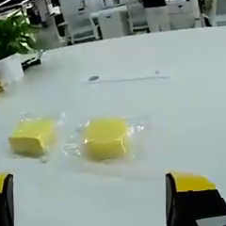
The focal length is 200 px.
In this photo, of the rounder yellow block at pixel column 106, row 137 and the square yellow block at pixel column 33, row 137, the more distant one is the square yellow block.
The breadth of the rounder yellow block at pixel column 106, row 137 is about 7.6 cm.
